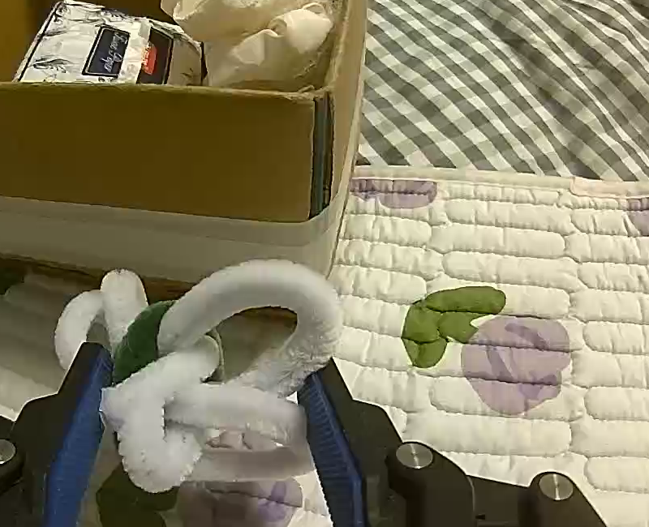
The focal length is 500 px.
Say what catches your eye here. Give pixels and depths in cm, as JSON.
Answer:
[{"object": "box", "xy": [77, 155], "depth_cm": 12.7}, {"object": "quilt", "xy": [572, 333], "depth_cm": 18.8}, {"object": "tissue pack", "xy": [118, 53], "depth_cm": 19.3}]

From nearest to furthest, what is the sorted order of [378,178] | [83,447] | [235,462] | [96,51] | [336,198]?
1. [83,447]
2. [235,462]
3. [336,198]
4. [96,51]
5. [378,178]

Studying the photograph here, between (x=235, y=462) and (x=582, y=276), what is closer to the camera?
(x=235, y=462)

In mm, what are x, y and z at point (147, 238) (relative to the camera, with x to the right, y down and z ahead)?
(-58, -8, 157)

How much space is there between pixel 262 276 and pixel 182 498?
103 mm

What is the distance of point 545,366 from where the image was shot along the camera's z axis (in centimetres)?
18.1

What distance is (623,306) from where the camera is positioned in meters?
0.190

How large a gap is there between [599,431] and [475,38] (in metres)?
0.246

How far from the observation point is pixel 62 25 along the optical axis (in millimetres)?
195

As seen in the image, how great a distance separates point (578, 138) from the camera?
9.90 inches

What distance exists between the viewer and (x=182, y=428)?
113mm

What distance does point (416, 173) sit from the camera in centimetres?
24.7

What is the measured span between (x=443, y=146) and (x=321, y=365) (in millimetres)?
178

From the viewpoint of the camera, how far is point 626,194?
8.80 inches

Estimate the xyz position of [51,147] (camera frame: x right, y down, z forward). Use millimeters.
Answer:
(-77, -33, 125)

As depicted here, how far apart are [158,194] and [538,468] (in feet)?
0.516

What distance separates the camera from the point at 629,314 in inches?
7.38
